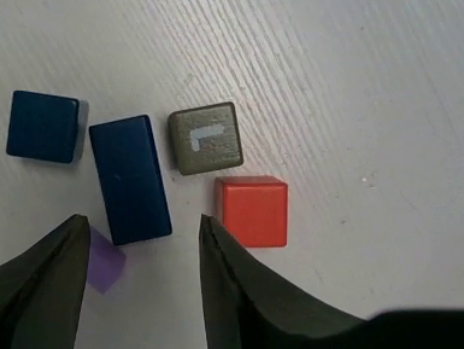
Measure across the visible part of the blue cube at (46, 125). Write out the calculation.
True span ≈ 3.0 cm
Opposite edges: (42, 161), (51, 94)
Span in the image = √((51 − 42)² + (161 − 94)²) = 68 px
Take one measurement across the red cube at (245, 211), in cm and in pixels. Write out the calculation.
True span ≈ 3.2 cm
Opposite edges: (216, 211), (287, 211)
Span in the image = 287 − 216 = 71 px
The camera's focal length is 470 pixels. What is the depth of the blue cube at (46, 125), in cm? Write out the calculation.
Distance = focal length × true span ÷ span in the image = 470 × 3.0 ÷ 68 = 20.7 cm
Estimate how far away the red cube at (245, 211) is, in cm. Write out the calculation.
Distance = focal length × true span ÷ span in the image = 470 × 3.2 ÷ 71 = 21.2 cm
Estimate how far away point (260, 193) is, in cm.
21.4
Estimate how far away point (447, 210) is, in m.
0.244
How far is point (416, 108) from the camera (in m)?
0.238
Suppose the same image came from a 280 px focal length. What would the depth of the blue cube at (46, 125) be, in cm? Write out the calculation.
Distance = focal length × true span ÷ span in the image = 280 × 3.0 ÷ 68 = 12.4 cm
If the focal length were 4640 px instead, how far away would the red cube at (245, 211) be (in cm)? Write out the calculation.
Distance = focal length × true span ÷ span in the image = 4640 × 3.2 ÷ 71 = 209.1 cm
